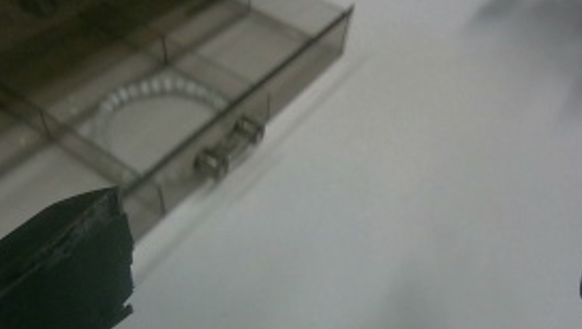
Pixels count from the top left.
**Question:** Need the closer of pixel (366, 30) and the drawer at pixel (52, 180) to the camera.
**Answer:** the drawer at pixel (52, 180)

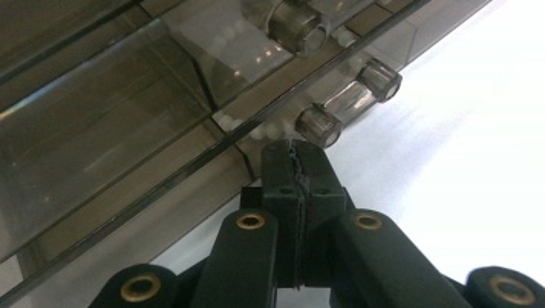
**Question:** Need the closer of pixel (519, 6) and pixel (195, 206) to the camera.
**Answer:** pixel (195, 206)

